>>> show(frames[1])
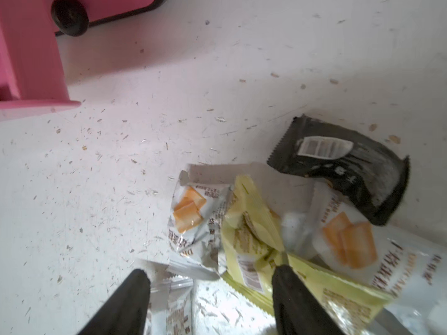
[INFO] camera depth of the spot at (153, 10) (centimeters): 21.2
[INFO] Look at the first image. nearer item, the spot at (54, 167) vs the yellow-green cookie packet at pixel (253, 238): yellow-green cookie packet at pixel (253, 238)
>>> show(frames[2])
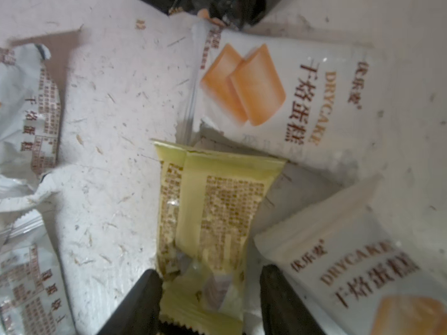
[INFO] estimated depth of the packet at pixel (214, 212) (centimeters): 9.0
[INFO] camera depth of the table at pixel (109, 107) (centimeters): 11.3
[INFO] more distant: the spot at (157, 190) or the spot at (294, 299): spot at (157, 190)
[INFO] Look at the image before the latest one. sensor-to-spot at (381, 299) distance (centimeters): 12.8
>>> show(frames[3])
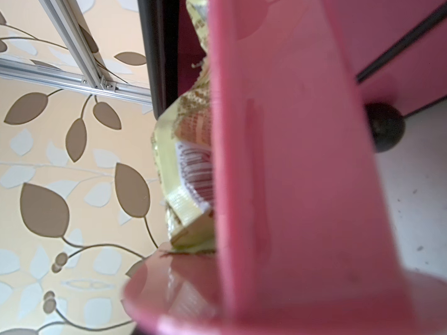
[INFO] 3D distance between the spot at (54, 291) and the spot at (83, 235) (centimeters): 12.5
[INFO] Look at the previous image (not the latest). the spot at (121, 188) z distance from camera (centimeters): 11.5
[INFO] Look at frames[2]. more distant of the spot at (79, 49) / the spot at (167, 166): spot at (79, 49)
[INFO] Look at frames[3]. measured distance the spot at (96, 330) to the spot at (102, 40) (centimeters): 60.2
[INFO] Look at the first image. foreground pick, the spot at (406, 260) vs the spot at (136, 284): spot at (136, 284)
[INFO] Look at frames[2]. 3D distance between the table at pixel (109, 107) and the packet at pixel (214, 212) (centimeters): 8.1
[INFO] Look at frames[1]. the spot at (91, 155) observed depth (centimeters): 21.6
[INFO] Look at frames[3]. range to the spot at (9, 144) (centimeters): 48.9
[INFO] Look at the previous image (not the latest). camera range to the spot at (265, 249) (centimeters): 9.6
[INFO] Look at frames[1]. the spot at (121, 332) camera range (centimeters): 7.0
